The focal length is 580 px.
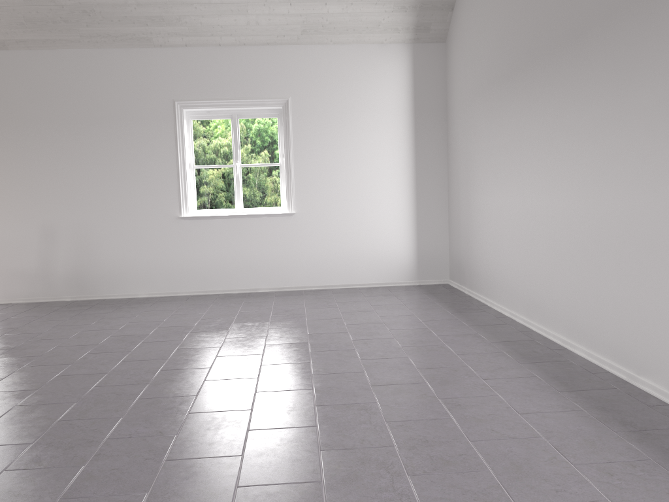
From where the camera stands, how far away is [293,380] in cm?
321

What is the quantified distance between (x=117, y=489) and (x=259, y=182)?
15.5 ft

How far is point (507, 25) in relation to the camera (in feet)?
14.8

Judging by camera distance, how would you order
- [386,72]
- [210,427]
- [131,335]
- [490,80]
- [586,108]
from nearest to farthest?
[210,427] < [586,108] < [131,335] < [490,80] < [386,72]

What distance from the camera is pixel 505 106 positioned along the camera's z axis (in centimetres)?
461

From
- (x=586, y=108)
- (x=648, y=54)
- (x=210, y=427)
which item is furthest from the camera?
(x=586, y=108)

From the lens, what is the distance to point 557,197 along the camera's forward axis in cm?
376

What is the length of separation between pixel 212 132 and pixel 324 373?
154 inches

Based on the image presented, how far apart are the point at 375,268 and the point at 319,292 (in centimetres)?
71

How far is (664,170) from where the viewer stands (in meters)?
2.67

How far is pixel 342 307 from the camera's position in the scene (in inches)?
209

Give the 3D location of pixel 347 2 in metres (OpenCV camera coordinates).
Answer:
(0.13, -2.47, 5.76)

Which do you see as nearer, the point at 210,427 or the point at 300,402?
the point at 210,427

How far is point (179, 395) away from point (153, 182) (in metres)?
3.69

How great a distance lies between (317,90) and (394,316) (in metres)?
2.76

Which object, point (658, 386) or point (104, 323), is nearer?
point (658, 386)

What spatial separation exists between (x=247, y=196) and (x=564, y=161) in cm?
374

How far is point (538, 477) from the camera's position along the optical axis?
2029 mm

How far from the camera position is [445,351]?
3689 millimetres

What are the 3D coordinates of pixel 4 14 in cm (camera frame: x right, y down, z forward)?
(-320, -229, 562)

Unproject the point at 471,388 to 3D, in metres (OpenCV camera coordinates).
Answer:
(0.70, 0.71, 2.98)

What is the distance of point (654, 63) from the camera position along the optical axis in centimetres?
270

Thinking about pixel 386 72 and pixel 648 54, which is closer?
pixel 648 54
